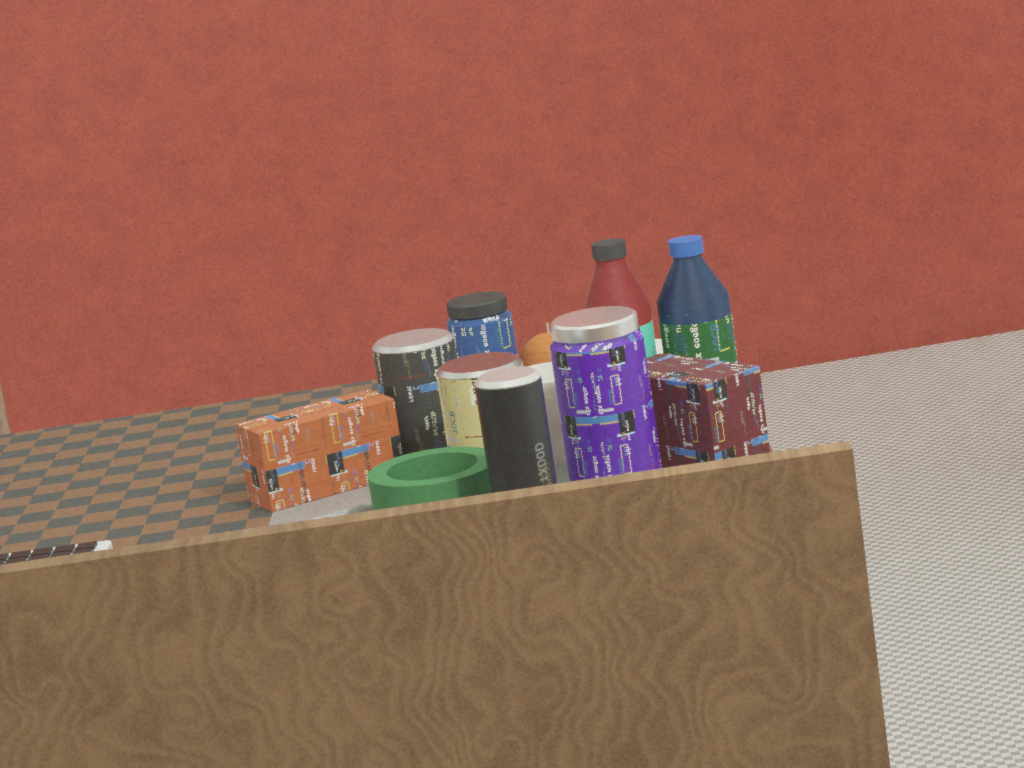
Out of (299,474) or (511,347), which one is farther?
(511,347)

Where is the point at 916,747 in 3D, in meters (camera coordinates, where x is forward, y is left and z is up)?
(3.616, -0.574, -0.516)

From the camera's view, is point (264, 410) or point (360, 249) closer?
point (264, 410)

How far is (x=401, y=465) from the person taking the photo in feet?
6.95

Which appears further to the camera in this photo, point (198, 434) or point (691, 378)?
point (198, 434)

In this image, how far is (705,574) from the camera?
167.9 centimetres

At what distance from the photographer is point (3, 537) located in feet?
7.39

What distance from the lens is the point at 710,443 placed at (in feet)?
6.90

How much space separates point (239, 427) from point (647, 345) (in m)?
0.36

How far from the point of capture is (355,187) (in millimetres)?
5620

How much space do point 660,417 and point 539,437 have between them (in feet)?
0.61

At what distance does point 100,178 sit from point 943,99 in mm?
1879

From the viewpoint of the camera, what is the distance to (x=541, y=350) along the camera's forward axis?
243.4 cm

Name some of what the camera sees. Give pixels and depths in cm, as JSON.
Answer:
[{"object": "jar", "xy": [603, 393], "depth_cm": 205.4}, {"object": "box", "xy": [317, 449], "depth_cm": 221.3}]

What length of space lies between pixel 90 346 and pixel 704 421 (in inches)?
146.01

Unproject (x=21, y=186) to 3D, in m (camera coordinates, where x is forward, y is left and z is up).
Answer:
(5.549, 1.068, 0.430)

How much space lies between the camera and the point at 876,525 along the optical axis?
15.137ft

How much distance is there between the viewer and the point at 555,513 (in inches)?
65.63
